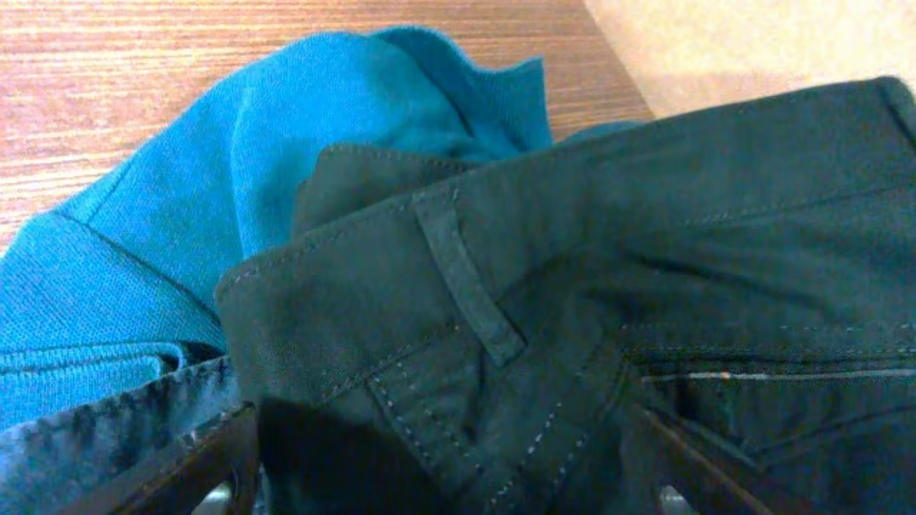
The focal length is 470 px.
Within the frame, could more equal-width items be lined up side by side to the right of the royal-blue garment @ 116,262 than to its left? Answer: yes
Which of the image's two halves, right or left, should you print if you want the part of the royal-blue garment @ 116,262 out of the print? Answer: right
